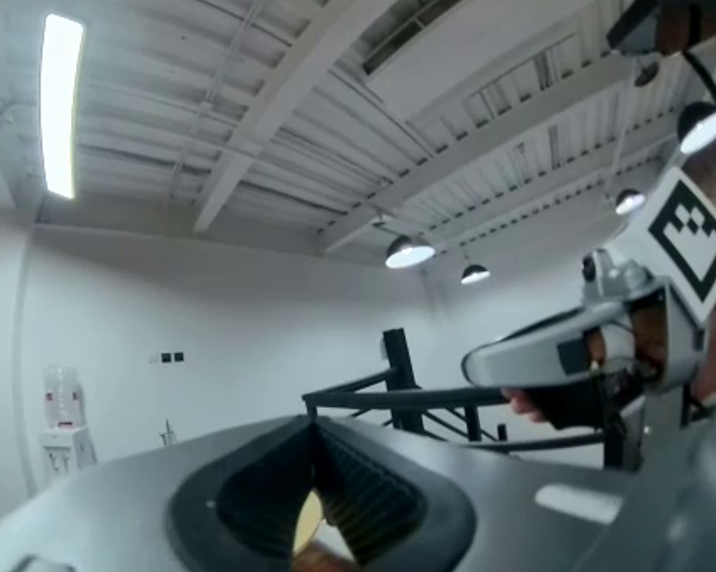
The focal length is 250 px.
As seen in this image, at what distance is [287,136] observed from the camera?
6.160 ft

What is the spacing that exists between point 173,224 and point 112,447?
211.8cm

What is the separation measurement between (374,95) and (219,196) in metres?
1.483

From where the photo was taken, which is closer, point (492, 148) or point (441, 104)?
point (441, 104)

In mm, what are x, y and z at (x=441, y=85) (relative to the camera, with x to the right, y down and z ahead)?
(573, -1250, 1398)

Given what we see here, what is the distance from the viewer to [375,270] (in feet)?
15.477

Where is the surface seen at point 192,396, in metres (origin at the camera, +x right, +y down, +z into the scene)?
(-1.448, 0.998, 1.850)

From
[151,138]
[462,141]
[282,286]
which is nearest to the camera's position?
[151,138]

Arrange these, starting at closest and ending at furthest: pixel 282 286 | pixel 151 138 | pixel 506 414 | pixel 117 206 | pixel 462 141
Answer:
1. pixel 151 138
2. pixel 117 206
3. pixel 462 141
4. pixel 282 286
5. pixel 506 414

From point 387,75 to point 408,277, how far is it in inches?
180.02

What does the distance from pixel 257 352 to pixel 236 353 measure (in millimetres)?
236

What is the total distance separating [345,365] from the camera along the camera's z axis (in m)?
3.412

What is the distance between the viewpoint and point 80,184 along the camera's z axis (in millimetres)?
1356

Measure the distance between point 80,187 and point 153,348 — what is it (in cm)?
165.3

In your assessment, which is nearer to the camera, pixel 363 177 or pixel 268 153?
pixel 268 153

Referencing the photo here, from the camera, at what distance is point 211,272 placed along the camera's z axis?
2347 mm

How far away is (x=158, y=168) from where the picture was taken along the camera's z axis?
1.614 metres

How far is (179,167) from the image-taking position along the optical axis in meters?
1.722

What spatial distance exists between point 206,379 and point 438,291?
213.26 inches

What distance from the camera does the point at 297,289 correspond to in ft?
10.427

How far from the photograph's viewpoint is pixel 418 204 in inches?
142.52

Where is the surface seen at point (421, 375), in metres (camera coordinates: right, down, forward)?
(1.295, 1.761, 4.935)

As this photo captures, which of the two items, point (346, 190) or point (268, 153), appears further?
point (346, 190)
